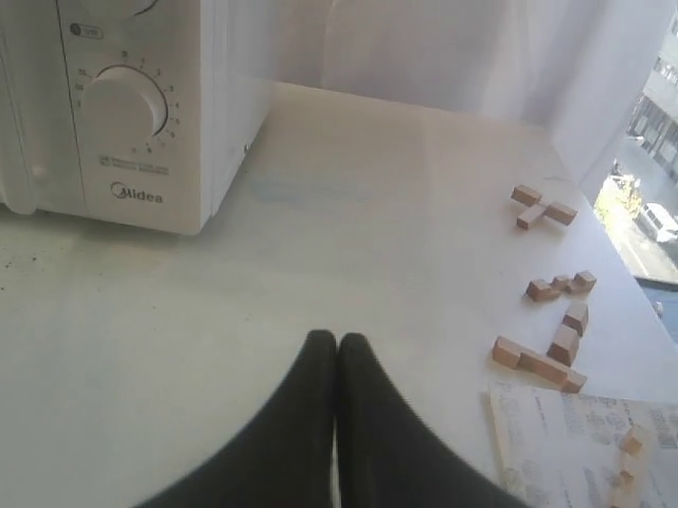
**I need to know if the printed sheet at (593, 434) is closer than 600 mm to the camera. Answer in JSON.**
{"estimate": true}

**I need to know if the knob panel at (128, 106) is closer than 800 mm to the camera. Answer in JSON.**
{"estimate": true}

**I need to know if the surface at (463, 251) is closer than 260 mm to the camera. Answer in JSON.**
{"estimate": false}

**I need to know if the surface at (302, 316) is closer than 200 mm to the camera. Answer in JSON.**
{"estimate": false}

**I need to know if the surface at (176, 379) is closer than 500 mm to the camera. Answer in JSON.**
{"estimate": true}

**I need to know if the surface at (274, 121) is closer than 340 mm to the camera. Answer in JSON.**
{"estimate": false}

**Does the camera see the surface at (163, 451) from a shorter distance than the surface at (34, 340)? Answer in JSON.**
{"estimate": true}

